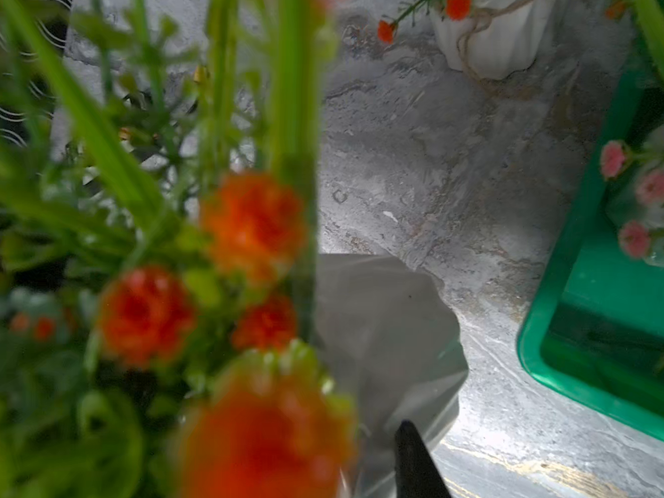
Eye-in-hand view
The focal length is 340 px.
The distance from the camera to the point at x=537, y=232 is 23.0 centimetres.
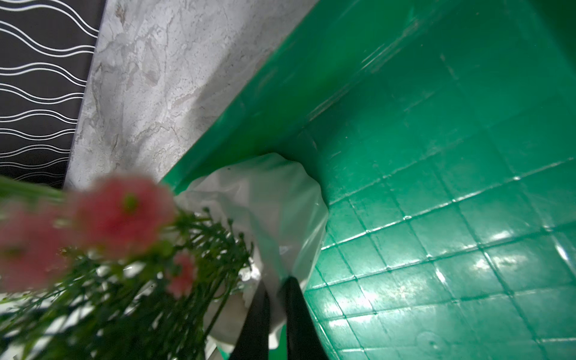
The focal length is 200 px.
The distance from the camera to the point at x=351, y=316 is 16.1 centimetres.
